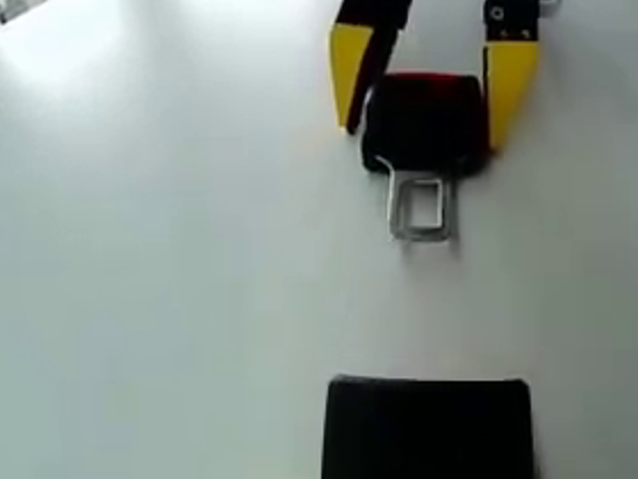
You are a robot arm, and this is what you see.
How far from the camera would you say point (46, 42) is? Answer: 0.433 metres
Depth to point (632, 26), please. Answer: 0.264 metres
How far from point (53, 197) is point (46, 42)? Answer: 0.309 metres
Range to point (87, 400)? Answer: 0.161 metres
Checking: how far is point (228, 459) from my camera right now? Answer: 0.138 metres
Give the range difference of point (80, 30) relative to point (506, 21). Answer: 0.243 metres
